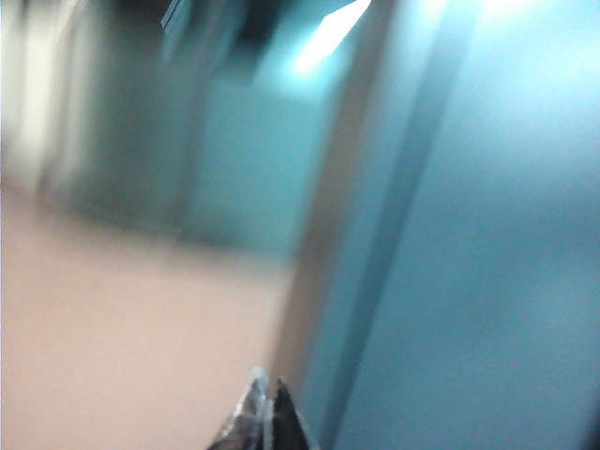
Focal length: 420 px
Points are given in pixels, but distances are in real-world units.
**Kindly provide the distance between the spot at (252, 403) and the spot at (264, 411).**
approximately 0.2 inches

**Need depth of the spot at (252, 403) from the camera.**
approximately 3.4 inches

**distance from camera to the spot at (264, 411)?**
approximately 3.6 inches

